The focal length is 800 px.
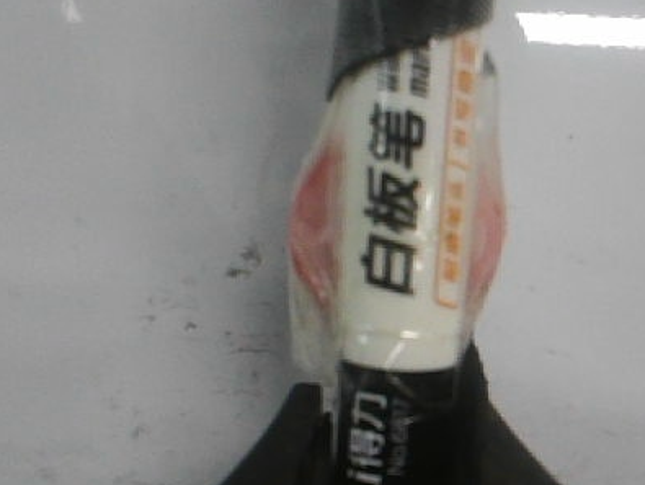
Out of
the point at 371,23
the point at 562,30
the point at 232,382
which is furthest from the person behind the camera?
the point at 232,382

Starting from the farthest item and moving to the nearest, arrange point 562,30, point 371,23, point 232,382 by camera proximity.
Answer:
point 232,382
point 562,30
point 371,23

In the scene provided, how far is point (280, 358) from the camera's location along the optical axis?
153 mm

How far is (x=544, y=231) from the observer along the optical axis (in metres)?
0.142

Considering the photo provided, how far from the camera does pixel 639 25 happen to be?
133 mm

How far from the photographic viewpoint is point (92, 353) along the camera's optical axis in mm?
158

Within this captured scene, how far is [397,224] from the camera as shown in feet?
0.327

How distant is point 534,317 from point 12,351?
3.92 inches

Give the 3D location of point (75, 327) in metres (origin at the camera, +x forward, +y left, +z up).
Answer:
(0.157, 0.047, -0.016)

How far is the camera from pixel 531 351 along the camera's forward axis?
147mm

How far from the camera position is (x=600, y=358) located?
0.477 ft

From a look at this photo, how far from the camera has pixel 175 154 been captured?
5.80 inches

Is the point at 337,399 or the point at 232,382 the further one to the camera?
the point at 232,382

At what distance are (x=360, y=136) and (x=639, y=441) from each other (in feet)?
0.292

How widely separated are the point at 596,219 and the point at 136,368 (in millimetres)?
91

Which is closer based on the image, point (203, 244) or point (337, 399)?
point (337, 399)

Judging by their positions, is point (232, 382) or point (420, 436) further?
point (232, 382)

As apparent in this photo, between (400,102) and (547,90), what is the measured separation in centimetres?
4.9

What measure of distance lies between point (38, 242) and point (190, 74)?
4.3 centimetres

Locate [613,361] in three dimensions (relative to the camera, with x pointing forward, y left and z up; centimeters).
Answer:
(14.5, -5.4, -2.2)

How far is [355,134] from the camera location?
0.331 ft

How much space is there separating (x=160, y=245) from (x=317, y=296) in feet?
0.167

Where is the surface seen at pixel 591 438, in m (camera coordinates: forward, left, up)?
(0.149, -0.051, -0.037)
